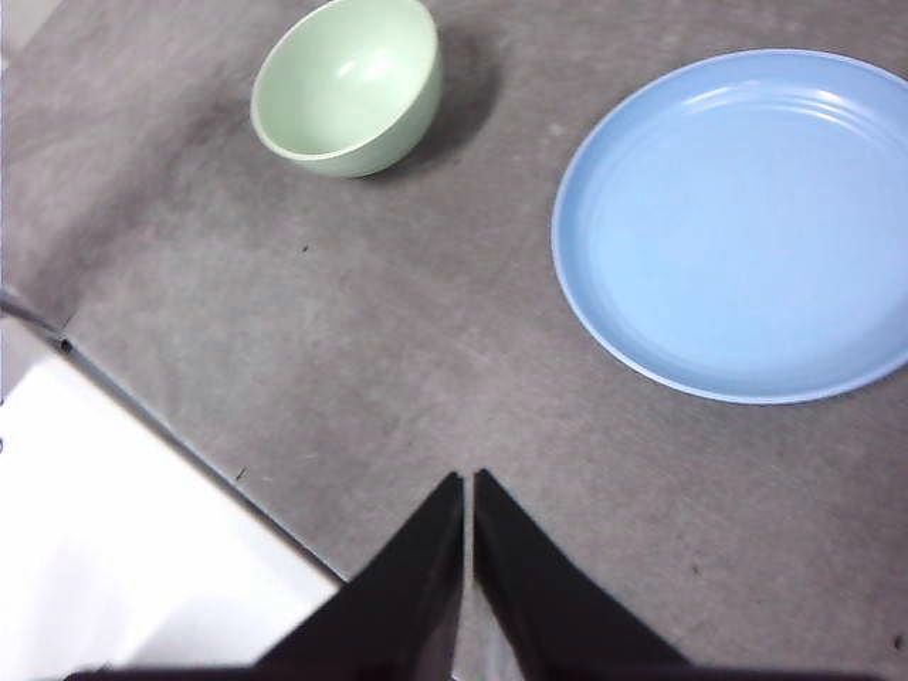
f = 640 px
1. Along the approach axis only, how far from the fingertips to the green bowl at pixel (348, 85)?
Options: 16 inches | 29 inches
16 inches
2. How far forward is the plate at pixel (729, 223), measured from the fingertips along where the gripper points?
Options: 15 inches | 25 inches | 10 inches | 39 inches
10 inches
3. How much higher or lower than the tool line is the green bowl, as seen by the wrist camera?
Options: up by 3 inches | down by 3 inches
up by 3 inches
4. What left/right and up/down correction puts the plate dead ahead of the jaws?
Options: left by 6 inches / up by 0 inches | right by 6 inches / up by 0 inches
right by 6 inches / up by 0 inches
